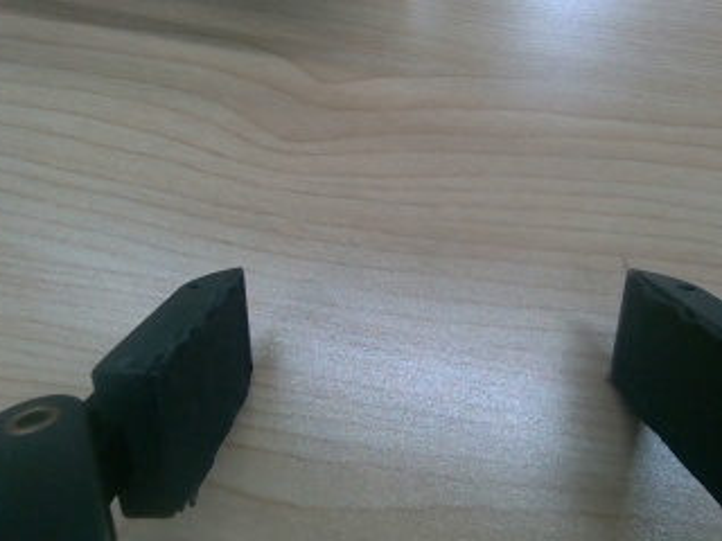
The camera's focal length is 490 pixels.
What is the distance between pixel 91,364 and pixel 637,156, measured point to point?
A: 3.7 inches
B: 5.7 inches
B

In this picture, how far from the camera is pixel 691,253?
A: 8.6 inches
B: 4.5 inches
B

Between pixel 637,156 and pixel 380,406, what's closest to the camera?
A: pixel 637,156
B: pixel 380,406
B

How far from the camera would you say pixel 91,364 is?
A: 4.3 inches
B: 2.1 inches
A

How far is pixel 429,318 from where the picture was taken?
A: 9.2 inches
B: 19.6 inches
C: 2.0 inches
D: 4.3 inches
D

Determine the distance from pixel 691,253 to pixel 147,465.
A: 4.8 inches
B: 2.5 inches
A

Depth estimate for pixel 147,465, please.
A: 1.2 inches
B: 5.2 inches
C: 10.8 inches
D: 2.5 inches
D

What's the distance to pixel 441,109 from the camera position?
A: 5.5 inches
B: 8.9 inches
A

